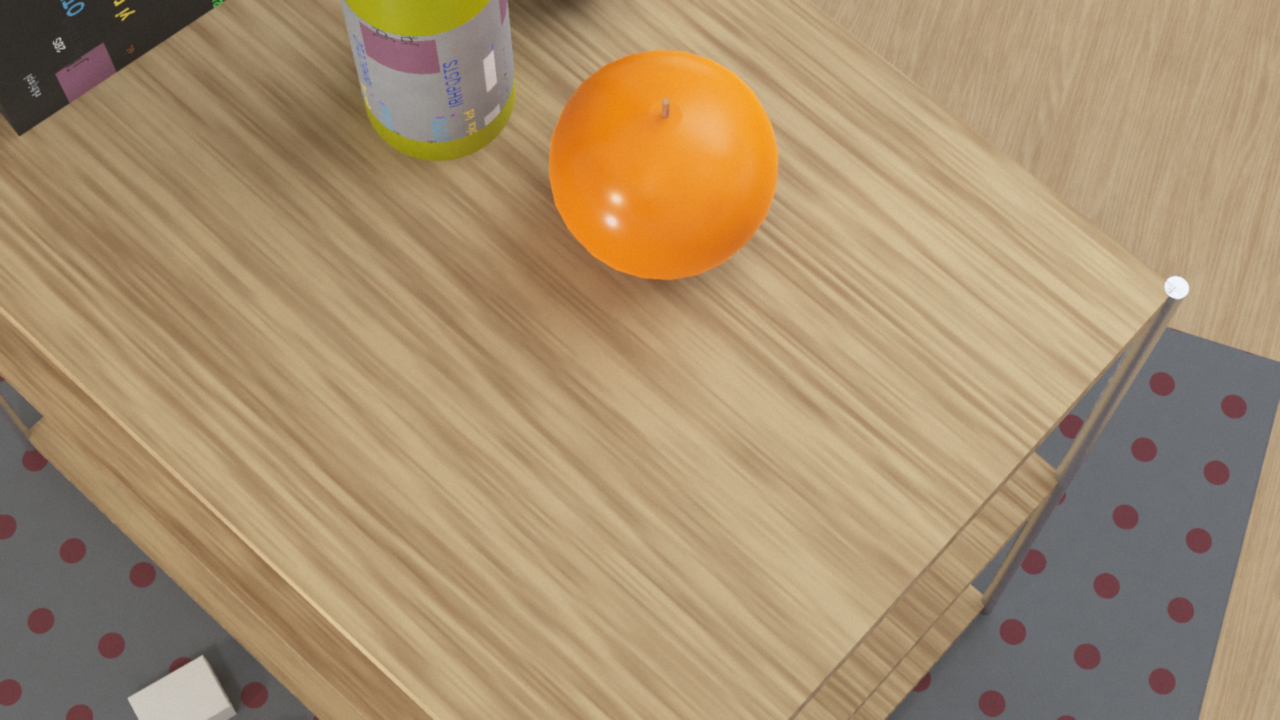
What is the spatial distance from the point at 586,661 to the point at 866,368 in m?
0.14

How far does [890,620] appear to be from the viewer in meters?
0.97

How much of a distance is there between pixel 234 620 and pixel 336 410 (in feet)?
1.47

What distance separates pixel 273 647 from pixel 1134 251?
1117 millimetres

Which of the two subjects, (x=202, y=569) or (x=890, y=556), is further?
(x=202, y=569)

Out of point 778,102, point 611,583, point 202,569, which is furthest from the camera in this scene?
point 202,569

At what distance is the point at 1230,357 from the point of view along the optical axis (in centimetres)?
126.3

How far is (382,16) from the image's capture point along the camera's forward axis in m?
0.71

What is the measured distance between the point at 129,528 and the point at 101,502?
22 millimetres

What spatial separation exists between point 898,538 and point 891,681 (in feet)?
1.44

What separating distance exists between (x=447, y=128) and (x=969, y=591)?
525mm

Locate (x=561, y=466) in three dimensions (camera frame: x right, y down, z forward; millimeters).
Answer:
(-27, 37, 763)

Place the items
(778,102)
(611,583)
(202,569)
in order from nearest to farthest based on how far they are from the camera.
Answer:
(611,583) → (778,102) → (202,569)

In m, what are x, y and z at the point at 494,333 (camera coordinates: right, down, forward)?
(-0.052, -0.009, 0.781)

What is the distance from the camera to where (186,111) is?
813 millimetres

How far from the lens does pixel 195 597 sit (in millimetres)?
1191

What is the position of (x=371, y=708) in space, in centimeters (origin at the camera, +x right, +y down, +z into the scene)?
(-11.7, 15.2, 95.1)

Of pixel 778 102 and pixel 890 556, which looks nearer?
pixel 890 556

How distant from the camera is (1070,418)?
124.9cm

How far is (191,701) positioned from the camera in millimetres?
1164

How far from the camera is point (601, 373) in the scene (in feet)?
2.55

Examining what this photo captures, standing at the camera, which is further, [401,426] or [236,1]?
[236,1]

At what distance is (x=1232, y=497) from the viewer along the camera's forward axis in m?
1.23
